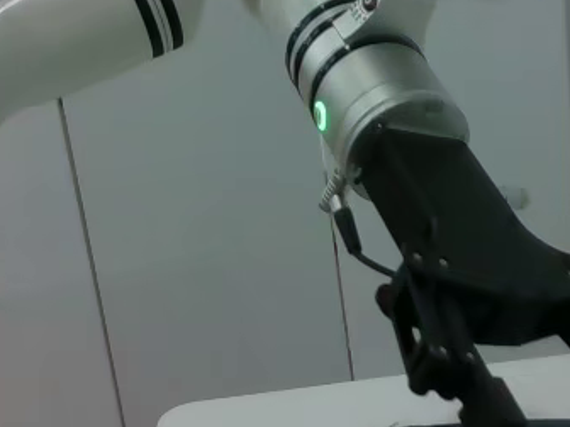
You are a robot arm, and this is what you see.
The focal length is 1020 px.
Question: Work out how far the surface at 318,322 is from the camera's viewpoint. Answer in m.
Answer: Its depth is about 1.33m.

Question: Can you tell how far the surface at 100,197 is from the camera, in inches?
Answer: I'd say 50in.

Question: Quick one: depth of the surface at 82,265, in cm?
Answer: Approximately 129cm.

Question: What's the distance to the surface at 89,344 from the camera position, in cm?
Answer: Roughly 133cm from the viewpoint.

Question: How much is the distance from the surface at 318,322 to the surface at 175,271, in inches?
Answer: About 8in, straight-line.

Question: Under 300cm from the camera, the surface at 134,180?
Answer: yep

